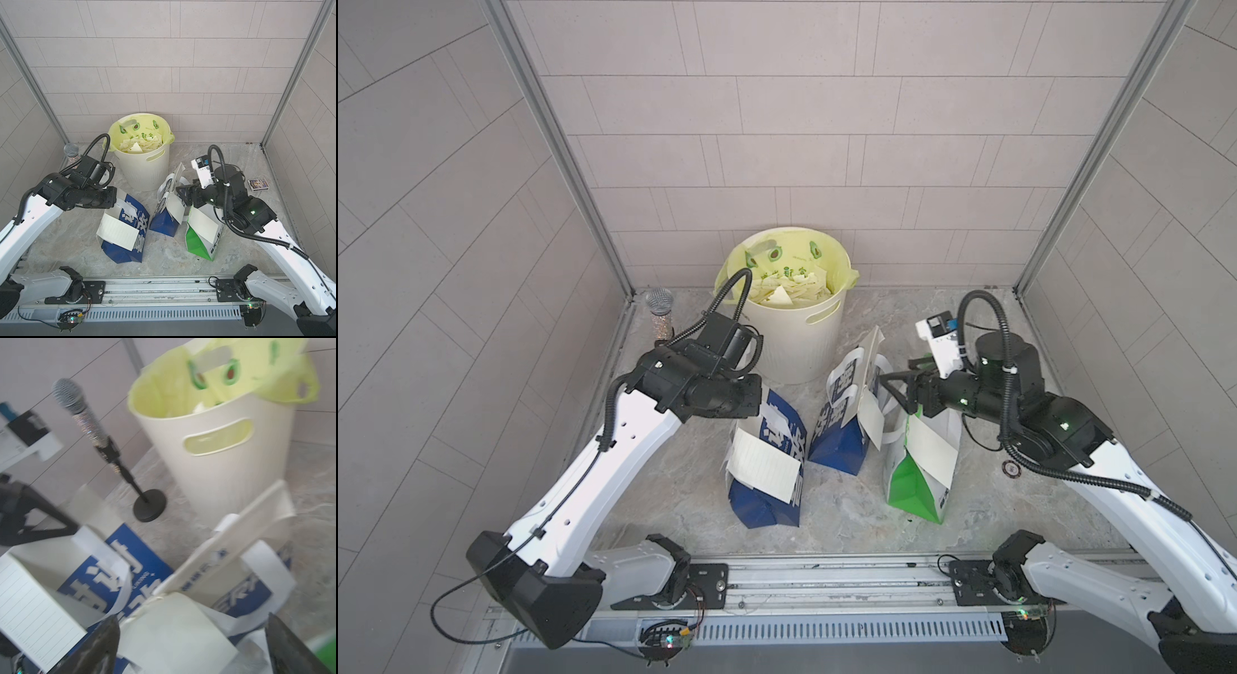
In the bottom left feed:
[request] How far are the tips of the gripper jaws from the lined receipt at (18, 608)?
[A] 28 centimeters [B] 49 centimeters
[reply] [A] 28 centimeters
